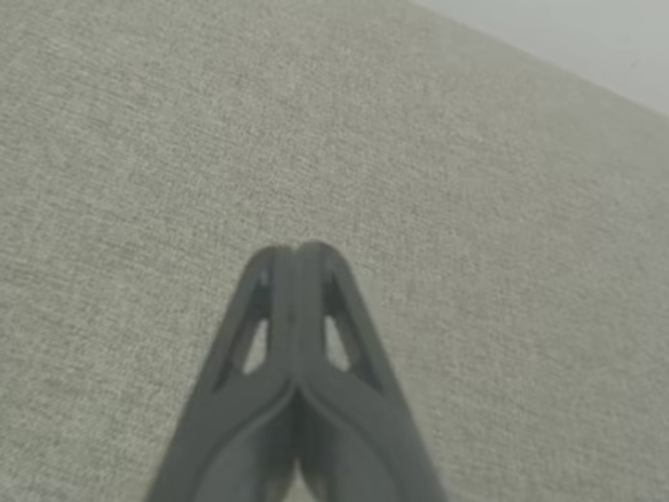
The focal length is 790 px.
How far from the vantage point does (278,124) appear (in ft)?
0.961

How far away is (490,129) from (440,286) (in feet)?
0.394

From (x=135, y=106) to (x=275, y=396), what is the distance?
210mm

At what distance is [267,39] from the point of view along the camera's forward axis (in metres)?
0.336

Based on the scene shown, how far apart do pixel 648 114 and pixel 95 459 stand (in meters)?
0.395

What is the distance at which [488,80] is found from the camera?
40.1cm

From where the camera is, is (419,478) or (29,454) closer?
(419,478)

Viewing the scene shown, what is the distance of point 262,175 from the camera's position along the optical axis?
0.269m

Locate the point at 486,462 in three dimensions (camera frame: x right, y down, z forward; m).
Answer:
(0.043, 0.060, 0.228)

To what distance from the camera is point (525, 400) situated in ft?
0.818

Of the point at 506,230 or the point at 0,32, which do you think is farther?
the point at 506,230

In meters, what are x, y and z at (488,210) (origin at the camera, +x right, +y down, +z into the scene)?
(0.060, -0.016, 0.308)

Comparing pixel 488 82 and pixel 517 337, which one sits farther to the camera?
pixel 488 82

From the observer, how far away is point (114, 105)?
26.3 cm

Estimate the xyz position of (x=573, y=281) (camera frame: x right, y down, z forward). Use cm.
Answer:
(9.0, 1.1, 29.9)

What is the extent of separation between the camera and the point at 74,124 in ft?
0.817

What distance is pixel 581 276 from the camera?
0.997ft

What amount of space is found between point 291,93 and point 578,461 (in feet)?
0.563

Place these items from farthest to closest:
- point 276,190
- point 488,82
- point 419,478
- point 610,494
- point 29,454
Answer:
point 488,82
point 276,190
point 610,494
point 29,454
point 419,478

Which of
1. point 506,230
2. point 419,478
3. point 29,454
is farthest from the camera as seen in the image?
point 506,230

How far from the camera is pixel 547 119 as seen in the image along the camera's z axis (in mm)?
395

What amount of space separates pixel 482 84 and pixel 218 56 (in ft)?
0.486

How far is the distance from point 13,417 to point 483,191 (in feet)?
0.660
